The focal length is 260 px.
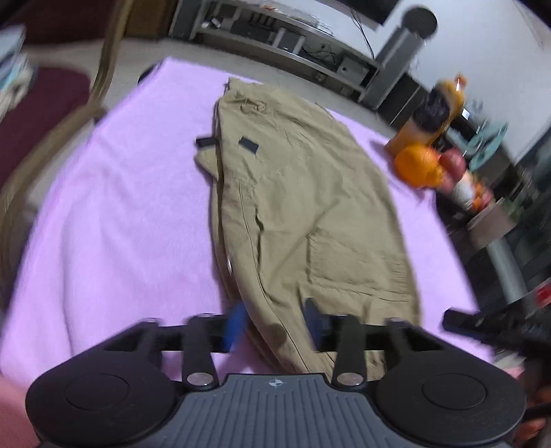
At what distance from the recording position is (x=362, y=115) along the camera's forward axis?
1.943 metres

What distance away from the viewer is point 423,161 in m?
0.454

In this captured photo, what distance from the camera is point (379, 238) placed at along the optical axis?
305mm

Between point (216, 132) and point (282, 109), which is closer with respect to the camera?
point (216, 132)

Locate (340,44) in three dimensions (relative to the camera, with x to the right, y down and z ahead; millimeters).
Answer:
(534, -1672, 1644)

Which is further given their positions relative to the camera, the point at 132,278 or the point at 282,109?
the point at 282,109

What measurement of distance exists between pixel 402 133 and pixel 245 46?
196.7 cm

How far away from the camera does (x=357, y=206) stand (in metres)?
0.334

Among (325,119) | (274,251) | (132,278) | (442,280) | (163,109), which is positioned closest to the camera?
(132,278)

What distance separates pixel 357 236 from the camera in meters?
0.275

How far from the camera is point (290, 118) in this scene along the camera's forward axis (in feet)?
1.275

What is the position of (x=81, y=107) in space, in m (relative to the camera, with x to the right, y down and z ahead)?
(-0.269, -0.186, 0.236)

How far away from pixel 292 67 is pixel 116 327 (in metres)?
2.442

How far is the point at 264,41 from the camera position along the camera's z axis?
1637 mm

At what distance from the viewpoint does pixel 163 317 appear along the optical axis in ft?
0.569

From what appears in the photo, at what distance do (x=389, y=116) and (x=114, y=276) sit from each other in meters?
2.542

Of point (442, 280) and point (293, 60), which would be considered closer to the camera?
point (442, 280)

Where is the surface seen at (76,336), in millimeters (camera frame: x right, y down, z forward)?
(-142, 66, 131)

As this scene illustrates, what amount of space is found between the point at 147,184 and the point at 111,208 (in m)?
0.047

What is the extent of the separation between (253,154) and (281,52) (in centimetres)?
197.9

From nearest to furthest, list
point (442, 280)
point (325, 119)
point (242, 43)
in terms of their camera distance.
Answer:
point (442, 280) < point (325, 119) < point (242, 43)

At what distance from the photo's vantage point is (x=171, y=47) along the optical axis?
4.520ft

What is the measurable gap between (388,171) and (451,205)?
243mm
